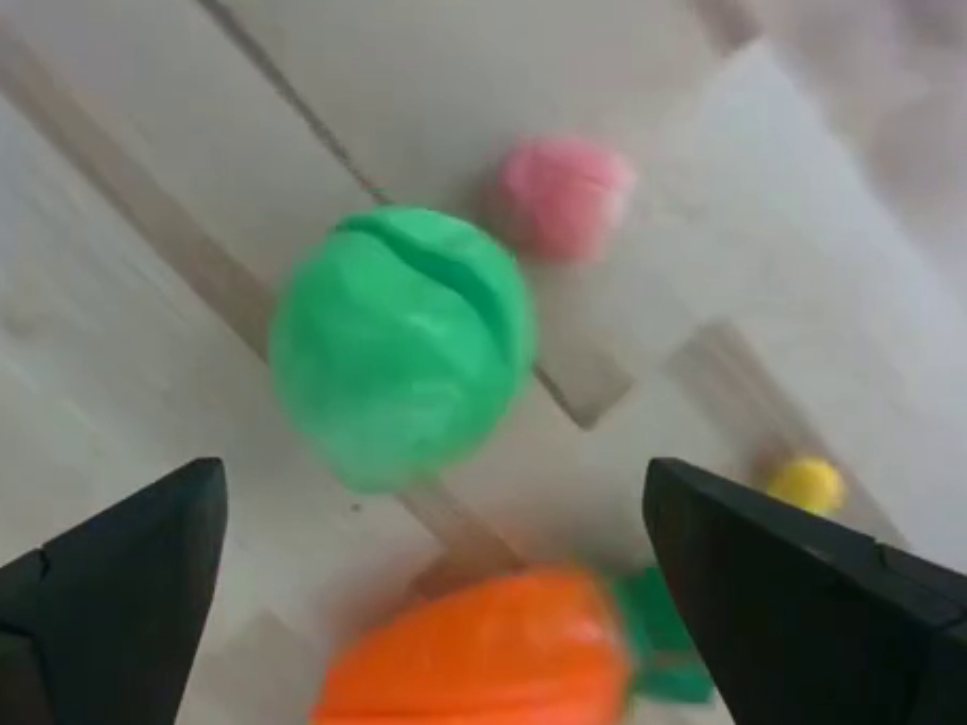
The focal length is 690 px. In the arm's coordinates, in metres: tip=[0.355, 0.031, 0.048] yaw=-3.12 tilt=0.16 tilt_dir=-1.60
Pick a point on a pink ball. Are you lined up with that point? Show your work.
Pink ball: at (562, 196)
Where the gripper would land: (451, 461)
Gap right in the picture: about 0.023 m
Gap up in the picture: about 0.047 m
Picture right, in the arm's axes = (cos(yaw), sin(yaw)) = (cos(-3.12), sin(-3.12)) = (-1.000, -0.022)
Picture up, in the arm's axes = (-sin(yaw), cos(yaw)) = (0.022, -1.000)
Move = gap right * picture right + gap up * picture up = 0.023 * (-1.000, -0.022) + 0.047 * (0.022, -1.000) = (-0.022, -0.048) m
New position = tip + move = (0.355, 0.031) + (-0.022, -0.048) = (0.333, -0.017) m
Distance to move = sqrt((-0.022)^2 + (-0.048)^2) = 0.053 m
Lined up (within 0.02 m)? 0.053 >= 0.02, so no
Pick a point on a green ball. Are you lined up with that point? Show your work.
Green ball: at (402, 343)
Where the gripper would land: (451, 461)
Gap right in the picture: about -0.009 m
Gap up in the picture: about 0.022 m
Picture right, in the arm's axes = (cos(yaw), sin(yaw)) = (cos(-3.12), sin(-3.12)) = (-1.000, -0.022)
Picture up, in the arm's axes = (-sin(yaw), cos(yaw)) = (0.022, -1.000)
Move = gap right * picture right + gap up * picture up = -0.009 * (-1.000, -0.022) + 0.022 * (0.022, -1.000) = (0.009, -0.022) m
New position = tip + move = (0.355, 0.031) + (0.009, -0.022) = (0.364, 0.009) m
Distance to move = sqrt(0.009^2 + (-0.022)^2) = 0.024 m
Lined up (within 0.02 m)? 0.024 >= 0.02, so no
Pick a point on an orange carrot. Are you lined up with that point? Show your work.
Orange carrot: at (481, 668)
Where the gripper would land: (451, 461)
Gap right in the picture: about 0.008 m
Gap up in the picture: about -0.047 m
Picture right, in the arm's axes = (cos(yaw), sin(yaw)) = (cos(-3.12), sin(-3.12)) = (-1.000, -0.022)
Picture up, in the arm's axes = (-sin(yaw), cos(yaw)) = (0.022, -1.000)
Move = gap right * picture right + gap up * picture up = 0.008 * (-1.000, -0.022) + (-0.047) * (0.022, -1.000) = (-0.009, 0.047) m
New position = tip + move = (0.355, 0.031) + (-0.009, 0.047) = (0.346, 0.078) m
Distance to move = sqrt((-0.009)^2 + 0.047^2) = 0.048 m
Lined up (within 0.02 m)? 0.048 >= 0.02, so no
